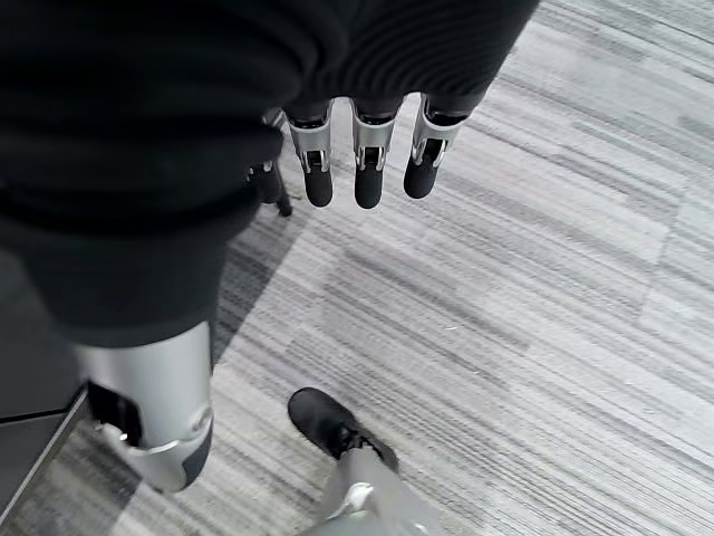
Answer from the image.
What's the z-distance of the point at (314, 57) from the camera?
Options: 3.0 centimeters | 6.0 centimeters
6.0 centimeters
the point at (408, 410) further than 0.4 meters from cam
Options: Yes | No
Yes
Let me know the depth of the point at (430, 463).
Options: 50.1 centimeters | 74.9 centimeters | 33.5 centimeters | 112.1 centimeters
50.1 centimeters
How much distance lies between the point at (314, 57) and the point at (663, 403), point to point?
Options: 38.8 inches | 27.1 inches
27.1 inches
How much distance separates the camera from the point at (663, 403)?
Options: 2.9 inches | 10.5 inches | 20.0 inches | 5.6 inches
20.0 inches
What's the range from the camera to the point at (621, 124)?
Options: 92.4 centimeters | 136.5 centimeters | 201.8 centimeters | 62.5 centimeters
62.5 centimeters
